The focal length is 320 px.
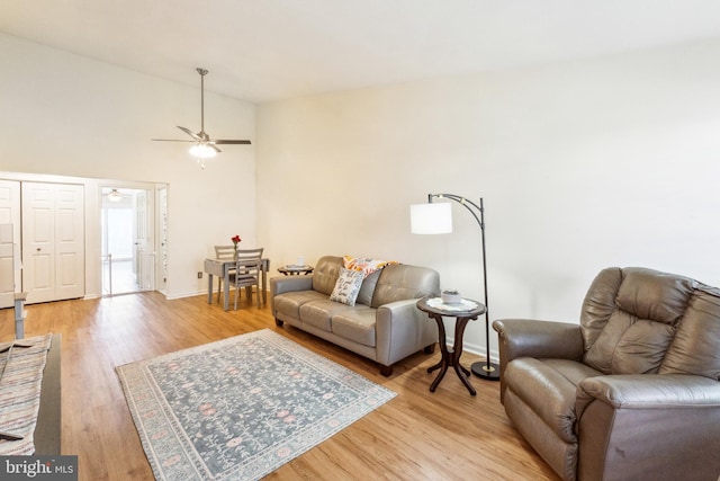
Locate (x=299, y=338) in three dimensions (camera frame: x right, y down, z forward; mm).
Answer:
(-690, 1123, 3705)

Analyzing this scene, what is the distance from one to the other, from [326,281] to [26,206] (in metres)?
4.65

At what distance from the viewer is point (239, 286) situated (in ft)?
16.2

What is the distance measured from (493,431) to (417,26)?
3113 millimetres

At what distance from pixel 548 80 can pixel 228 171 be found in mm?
5155

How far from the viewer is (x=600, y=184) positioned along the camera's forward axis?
2.63m

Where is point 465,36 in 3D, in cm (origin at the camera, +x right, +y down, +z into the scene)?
(89, -171, 272)

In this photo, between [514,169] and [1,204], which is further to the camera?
[1,204]

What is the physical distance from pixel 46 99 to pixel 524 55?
584 cm

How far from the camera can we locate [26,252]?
15.9 ft

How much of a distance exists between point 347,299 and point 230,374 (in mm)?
1341

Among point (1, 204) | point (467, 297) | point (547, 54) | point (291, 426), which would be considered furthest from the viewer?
point (1, 204)

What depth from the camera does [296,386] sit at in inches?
103

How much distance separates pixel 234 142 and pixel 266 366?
119 inches

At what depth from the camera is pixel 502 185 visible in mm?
3121

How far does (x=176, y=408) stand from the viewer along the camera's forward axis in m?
2.31

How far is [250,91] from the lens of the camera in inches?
211

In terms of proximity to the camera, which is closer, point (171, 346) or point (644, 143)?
point (644, 143)

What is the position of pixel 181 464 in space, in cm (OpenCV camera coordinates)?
(-99, 124, 179)

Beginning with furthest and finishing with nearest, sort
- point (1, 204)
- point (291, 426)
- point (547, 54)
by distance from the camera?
point (1, 204)
point (547, 54)
point (291, 426)

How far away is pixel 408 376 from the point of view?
284 cm

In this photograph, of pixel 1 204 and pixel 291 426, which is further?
pixel 1 204

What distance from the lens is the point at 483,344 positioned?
3.31 meters
